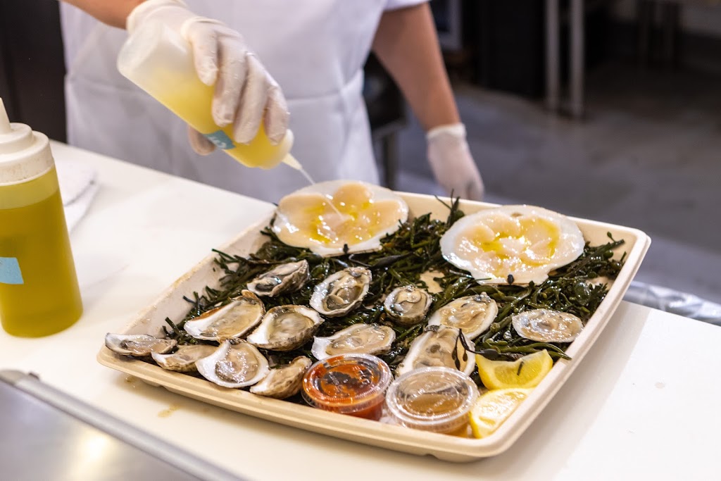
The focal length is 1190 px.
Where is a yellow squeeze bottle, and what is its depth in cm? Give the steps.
Position in the image: (191, 95)
Edges: (127, 39), (301, 169)
Size in the image = √((301 − 127)² + (169 − 39)²) = 217 px
True size ≈ 18.4 cm
Distance from the camera = focal length × true size / size in the image = 1190 × 18.4 / 217 = 100.9 cm
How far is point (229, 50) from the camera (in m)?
1.041
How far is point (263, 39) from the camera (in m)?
1.361
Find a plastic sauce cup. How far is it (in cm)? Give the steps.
Position in the image: (432, 400)
Edges: (386, 398), (474, 401)
Size in the image = √((474 − 386)² + (401 − 398)²) = 88 px
True size ≈ 6.3 cm
Distance from the camera = focal length × true size / size in the image = 1190 × 6.3 / 88 = 85.2 cm
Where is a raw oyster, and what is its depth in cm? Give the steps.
Position in the image: (355, 341)
Edges: (310, 348), (395, 334)
Size in the image = √((395 − 310)² + (348 − 334)²) = 86 px
True size ≈ 6.6 cm
Distance from the camera = focal length × true size / size in the image = 1190 × 6.6 / 86 = 91.3 cm
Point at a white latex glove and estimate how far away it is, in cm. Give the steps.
Position in the image: (454, 161)
Edges: (438, 127), (472, 200)
Size in the image = √((472 − 438)² + (200 − 127)²) = 81 px
True size ≈ 10.5 cm
Distance from the camera = focal length × true size / size in the image = 1190 × 10.5 / 81 = 154.3 cm
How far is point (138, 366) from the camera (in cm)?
90.0
